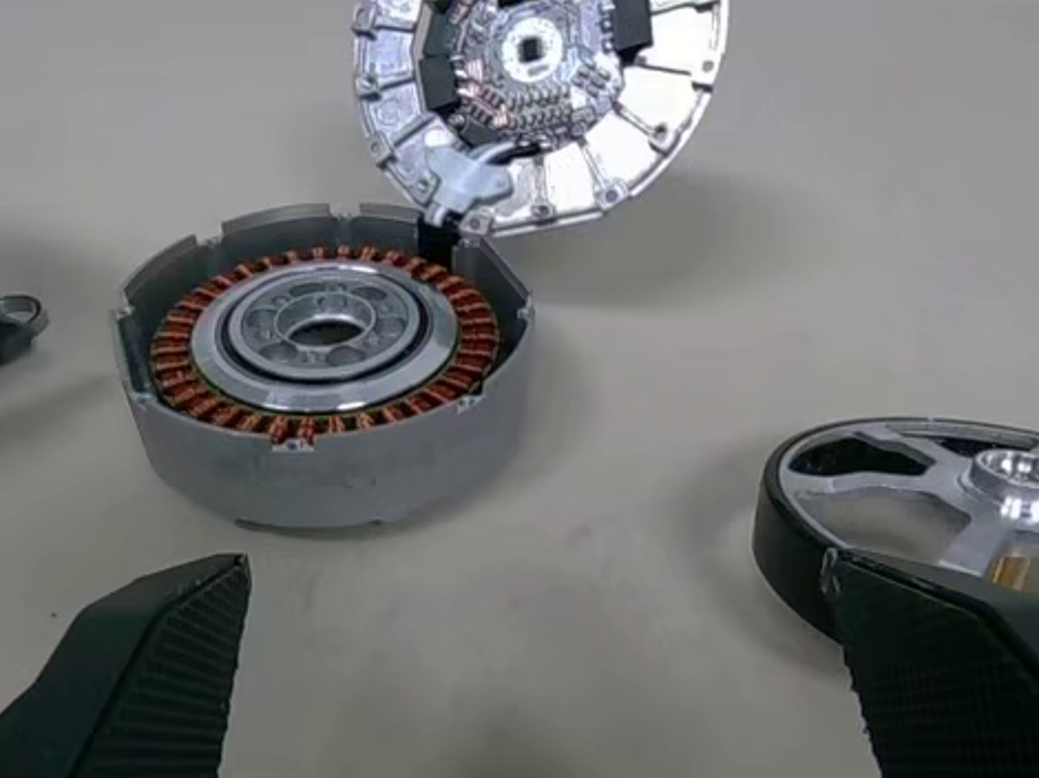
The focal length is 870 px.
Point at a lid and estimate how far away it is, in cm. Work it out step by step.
Position in the image: (531, 87)
Edge pixels: (359, 96), (710, 96)
Size in the image = 710 - 359 = 351 px
True size ≈ 8.8 cm
Depth = focal length · true size / size in the image = 870 · 8.8 / 351 = 21.8 cm
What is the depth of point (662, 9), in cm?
19.8
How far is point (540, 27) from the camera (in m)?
0.210
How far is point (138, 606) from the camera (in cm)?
7.9
